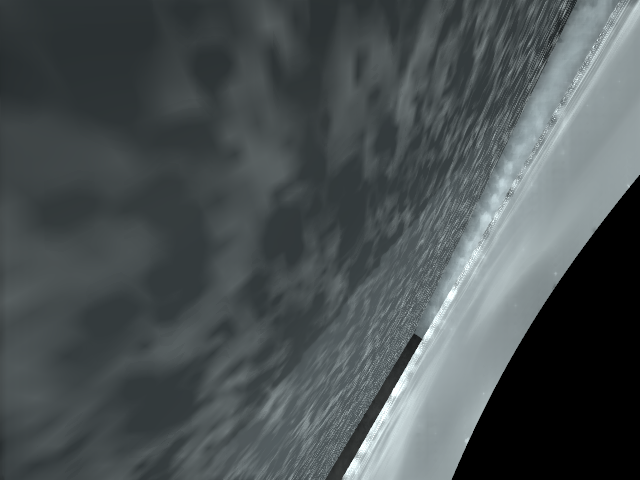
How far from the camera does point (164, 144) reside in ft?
0.275

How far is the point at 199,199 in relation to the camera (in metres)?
0.102

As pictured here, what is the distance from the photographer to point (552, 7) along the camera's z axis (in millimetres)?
512

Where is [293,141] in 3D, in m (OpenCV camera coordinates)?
(-0.014, -0.051, 0.128)

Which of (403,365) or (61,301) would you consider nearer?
(61,301)

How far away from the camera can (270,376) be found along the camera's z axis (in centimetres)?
23.9

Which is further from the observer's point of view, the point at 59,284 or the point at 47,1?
the point at 59,284

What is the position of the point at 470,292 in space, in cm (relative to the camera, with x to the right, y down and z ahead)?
(4.2, 1.4, 6.8)

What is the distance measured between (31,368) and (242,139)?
4.34 inches

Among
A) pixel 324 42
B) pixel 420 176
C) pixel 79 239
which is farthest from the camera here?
pixel 420 176

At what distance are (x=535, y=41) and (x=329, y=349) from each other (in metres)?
0.770

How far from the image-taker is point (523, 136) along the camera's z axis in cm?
106.9

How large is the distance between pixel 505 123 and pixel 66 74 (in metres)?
1.004

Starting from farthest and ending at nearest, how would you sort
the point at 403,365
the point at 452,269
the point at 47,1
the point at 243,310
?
the point at 403,365
the point at 452,269
the point at 243,310
the point at 47,1

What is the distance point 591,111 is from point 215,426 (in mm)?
267

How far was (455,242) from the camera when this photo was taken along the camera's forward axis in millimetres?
1408

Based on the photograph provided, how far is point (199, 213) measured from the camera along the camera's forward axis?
105 millimetres

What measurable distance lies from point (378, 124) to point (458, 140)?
0.289m

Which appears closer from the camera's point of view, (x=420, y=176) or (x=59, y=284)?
(x=59, y=284)

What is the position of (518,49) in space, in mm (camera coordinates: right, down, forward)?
(357, -343, 441)

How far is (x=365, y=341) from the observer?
22.19 inches

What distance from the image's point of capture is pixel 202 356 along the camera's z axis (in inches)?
5.82

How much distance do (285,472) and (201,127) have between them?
2.259ft
